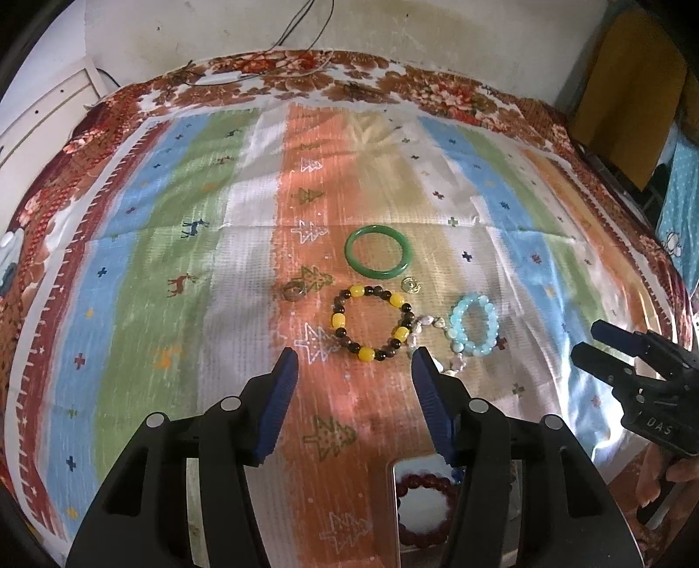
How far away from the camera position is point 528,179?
0.509 meters

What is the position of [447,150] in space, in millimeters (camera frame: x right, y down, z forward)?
(193, -285, 480)

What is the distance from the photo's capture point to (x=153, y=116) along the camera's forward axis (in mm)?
445

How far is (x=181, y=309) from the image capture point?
22.3 centimetres

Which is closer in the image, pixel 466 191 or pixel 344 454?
pixel 344 454

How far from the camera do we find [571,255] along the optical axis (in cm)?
38.2

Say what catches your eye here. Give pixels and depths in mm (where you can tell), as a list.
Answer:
- pearl bracelet (430, 323)
- hanging cable (294, 24)
- pale blue bead bracelet (454, 316)
- metal tin (395, 471): 177 mm
- yellow-and-brown bead bracelet (357, 290)
- bedcover (144, 306): 216 mm

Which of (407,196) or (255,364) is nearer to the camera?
(255,364)

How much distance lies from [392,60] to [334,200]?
0.782 m

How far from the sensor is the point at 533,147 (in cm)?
67.8

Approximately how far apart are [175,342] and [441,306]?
268 mm

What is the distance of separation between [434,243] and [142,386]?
1.166 feet

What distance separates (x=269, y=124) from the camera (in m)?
0.435

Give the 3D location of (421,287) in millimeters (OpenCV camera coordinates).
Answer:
(73, -1, 284)

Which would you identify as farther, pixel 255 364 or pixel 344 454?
pixel 255 364

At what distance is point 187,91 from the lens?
0.513m

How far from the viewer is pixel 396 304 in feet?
0.867

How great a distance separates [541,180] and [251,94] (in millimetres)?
797
